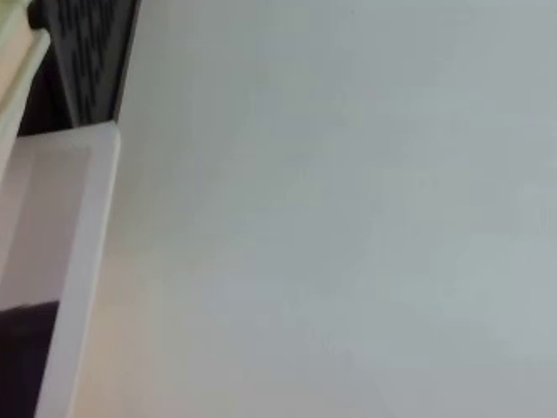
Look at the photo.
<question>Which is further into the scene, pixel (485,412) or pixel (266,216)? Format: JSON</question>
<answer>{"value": "pixel (266,216)"}</answer>
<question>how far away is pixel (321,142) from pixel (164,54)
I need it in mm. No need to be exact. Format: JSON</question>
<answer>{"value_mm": 99}</answer>
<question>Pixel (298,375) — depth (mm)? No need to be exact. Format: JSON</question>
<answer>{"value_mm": 320}</answer>
